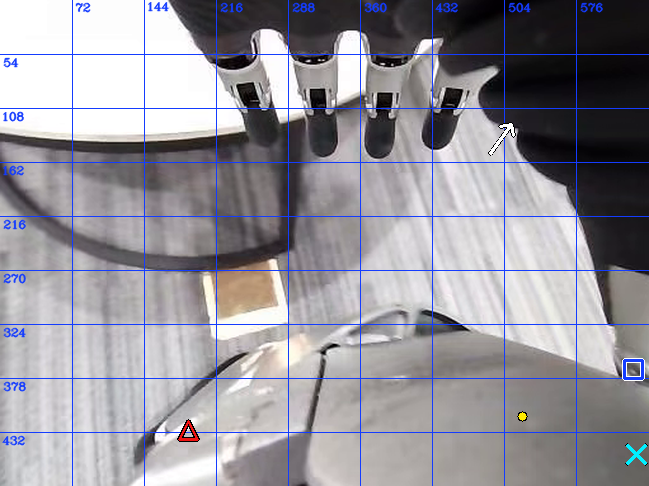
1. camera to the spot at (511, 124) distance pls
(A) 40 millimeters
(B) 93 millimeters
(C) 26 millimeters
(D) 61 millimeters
(D)
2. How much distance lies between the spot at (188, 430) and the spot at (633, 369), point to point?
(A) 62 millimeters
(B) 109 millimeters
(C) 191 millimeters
(B)
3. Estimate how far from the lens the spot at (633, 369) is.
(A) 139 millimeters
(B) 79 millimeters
(B)
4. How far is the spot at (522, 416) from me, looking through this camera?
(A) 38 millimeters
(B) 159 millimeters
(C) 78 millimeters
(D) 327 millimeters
(C)
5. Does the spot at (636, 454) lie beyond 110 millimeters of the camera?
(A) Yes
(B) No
(B)
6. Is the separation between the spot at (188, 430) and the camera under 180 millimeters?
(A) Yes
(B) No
(A)
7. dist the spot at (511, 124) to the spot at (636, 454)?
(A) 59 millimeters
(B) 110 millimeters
(A)
